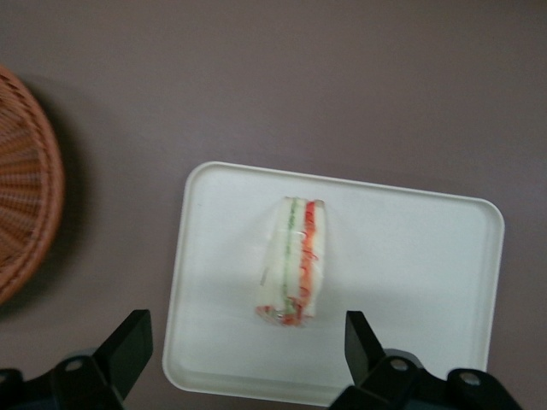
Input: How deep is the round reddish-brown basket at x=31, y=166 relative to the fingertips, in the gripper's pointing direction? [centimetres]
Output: 21.6
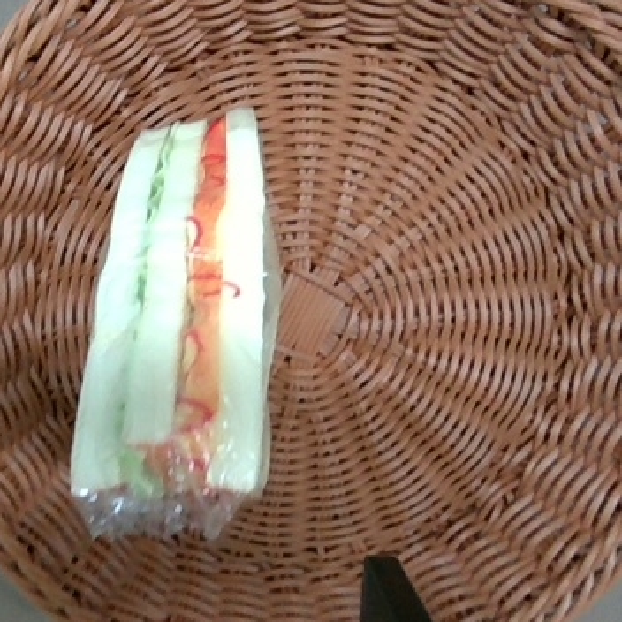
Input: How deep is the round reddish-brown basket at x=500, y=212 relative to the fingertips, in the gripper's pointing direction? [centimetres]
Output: 12.2
